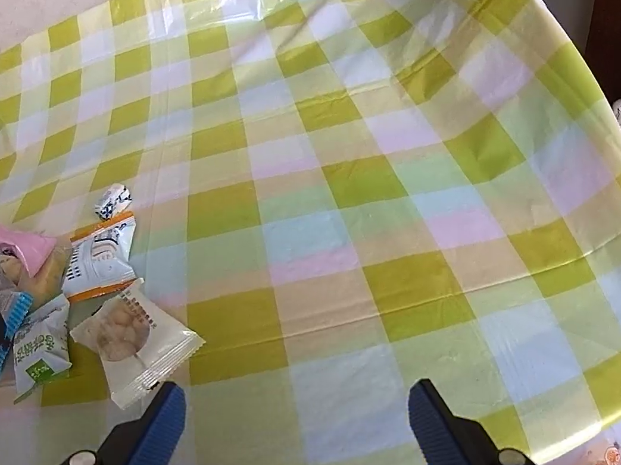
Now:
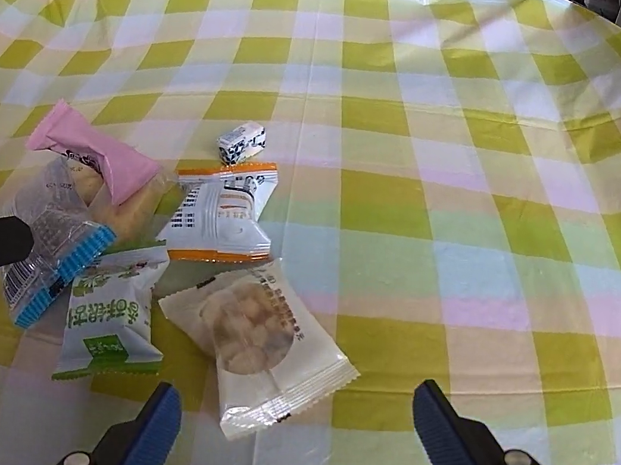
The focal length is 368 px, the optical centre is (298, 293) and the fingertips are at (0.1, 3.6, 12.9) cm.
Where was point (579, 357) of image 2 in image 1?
[419, 274]
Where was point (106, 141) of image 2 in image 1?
[16, 235]
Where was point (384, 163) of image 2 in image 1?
[224, 177]
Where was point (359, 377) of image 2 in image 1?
[205, 343]
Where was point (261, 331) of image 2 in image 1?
[130, 330]
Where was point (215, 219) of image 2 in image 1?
[93, 265]
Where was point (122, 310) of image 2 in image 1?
[42, 342]
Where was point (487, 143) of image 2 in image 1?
[319, 124]
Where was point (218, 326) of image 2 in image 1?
[100, 335]
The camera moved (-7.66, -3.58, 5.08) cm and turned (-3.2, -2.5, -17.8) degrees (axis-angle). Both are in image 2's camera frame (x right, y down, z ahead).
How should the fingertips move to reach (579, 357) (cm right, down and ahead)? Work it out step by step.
In image 1: (419, 274)
Lens distortion: too large to triangulate
Depth by eye: about 16.7 cm
Right of the camera: about 16.6 cm
Down from the camera: about 3.7 cm
Offset = (right, down, depth) - fingertips = (16.6, 3.7, 16.7) - (0.1, 3.6, 12.9) = (16.5, 0.1, 3.8) cm
Would closing now pinch that exact spot? no
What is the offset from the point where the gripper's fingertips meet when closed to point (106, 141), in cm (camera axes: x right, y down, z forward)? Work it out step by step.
In image 1: (16, 235)
Lens distortion: too large to triangulate
Depth by eye: about 17.6 cm
Right of the camera: about -10.9 cm
Down from the camera: about -8.7 cm
Offset = (right, down, depth) - fingertips = (-10.9, -8.7, 17.6) - (0.1, 3.6, 12.9) = (-11.0, -12.3, 4.7) cm
Would closing now pinch that exact spot? no
